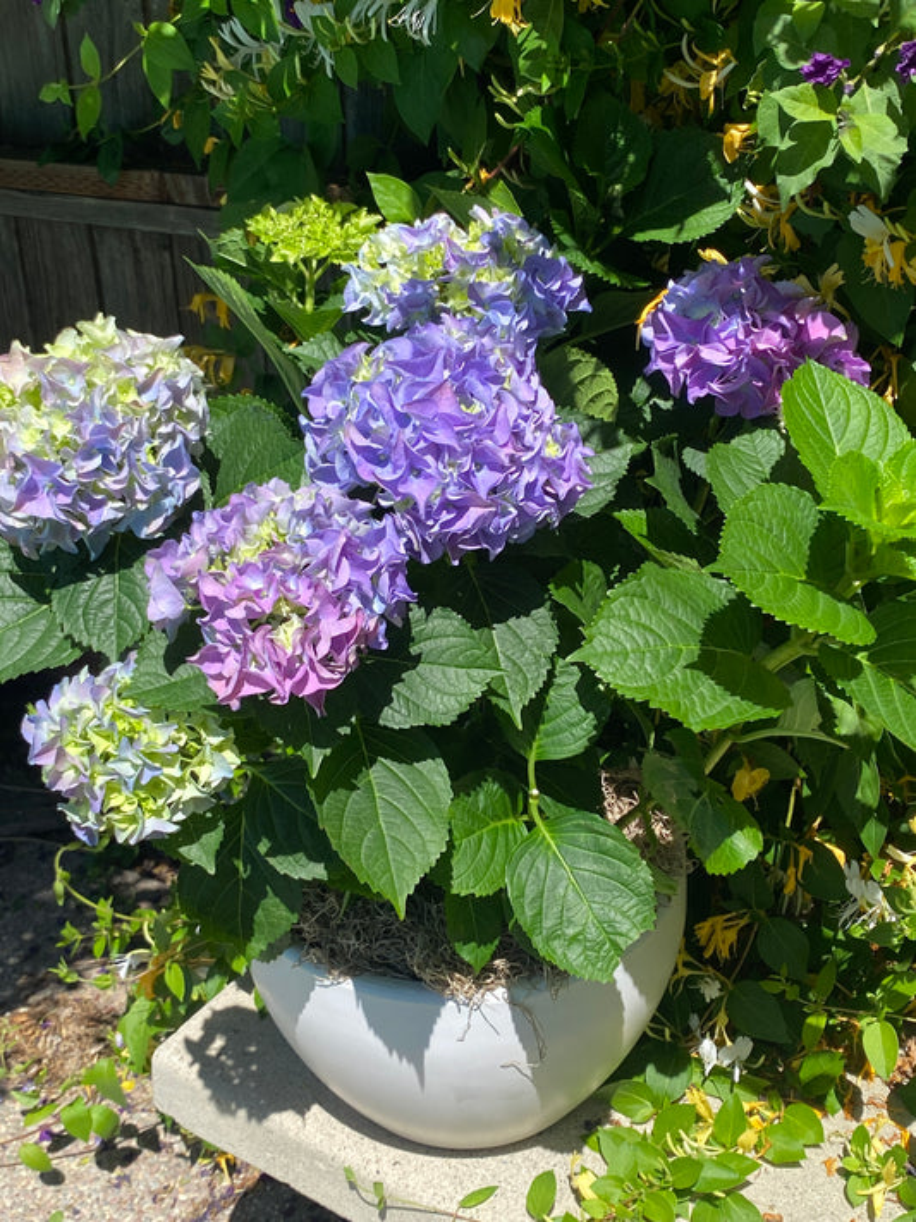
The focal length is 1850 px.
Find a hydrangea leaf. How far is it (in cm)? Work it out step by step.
Position in the image: (683, 648)
Opposite edges: (604, 605), (784, 703)
Size in pixels = √((784 - 604)² + (703 - 605)²) = 205 px
True size ≈ 12.9 cm
Depth = focal length · true size / size in pixels = 1850 · 12.9 / 205 = 116.4 cm
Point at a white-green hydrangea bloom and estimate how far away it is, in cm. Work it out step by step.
Position in the image: (128, 758)
Opposite edges: (23, 722), (232, 794)
Size in pixels = √((232 - 23)² + (794 - 722)²) = 221 px
True size ≈ 14.6 cm
Depth = focal length · true size / size in pixels = 1850 · 14.6 / 221 = 122.2 cm
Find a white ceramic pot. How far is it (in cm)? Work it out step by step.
Position in the image: (464, 1042)
Opposite edges: (299, 1056), (647, 1021)
Size in pixels = √((647 - 299)² + (1056 - 1021)²) = 350 px
True size ≈ 25.2 cm
Depth = focal length · true size / size in pixels = 1850 · 25.2 / 350 = 133.2 cm
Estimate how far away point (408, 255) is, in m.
1.23
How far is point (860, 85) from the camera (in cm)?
117.6
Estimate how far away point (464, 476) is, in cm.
112.2
